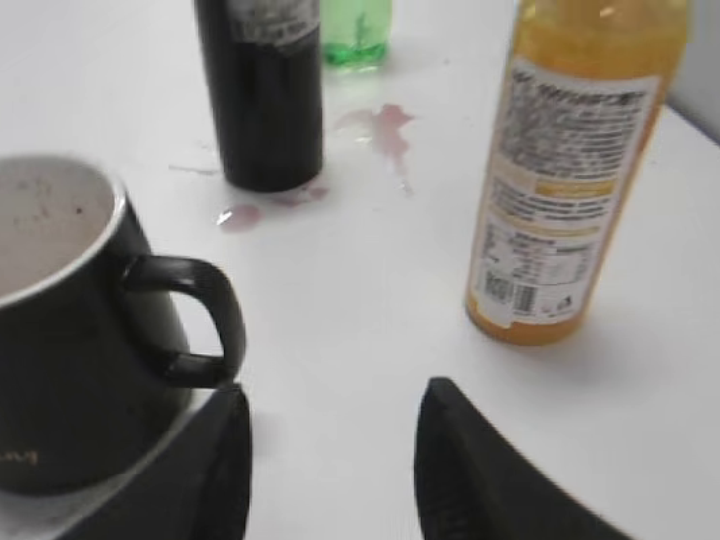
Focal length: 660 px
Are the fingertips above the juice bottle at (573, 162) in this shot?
no
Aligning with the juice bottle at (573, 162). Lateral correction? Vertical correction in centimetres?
7.7 cm to the right, 2.6 cm up
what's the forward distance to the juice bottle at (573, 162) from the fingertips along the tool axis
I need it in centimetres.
10.7 cm
